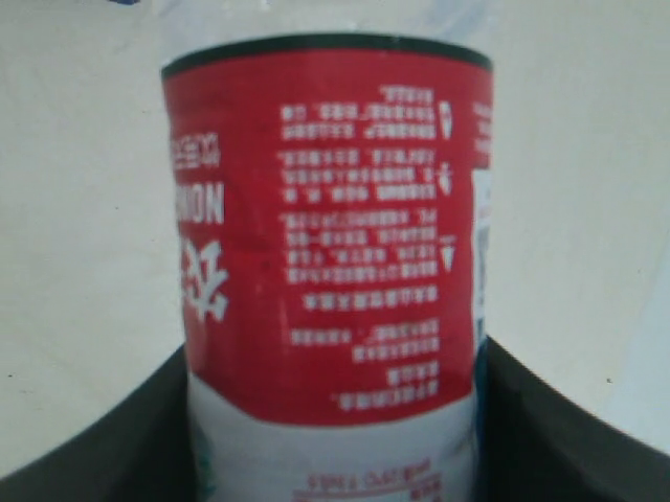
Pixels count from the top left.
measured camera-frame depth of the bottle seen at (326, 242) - 7.3 centimeters
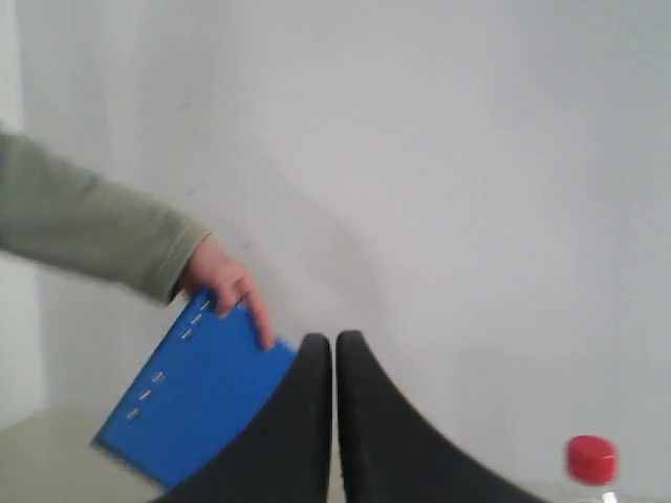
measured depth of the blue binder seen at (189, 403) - 49.4 centimeters
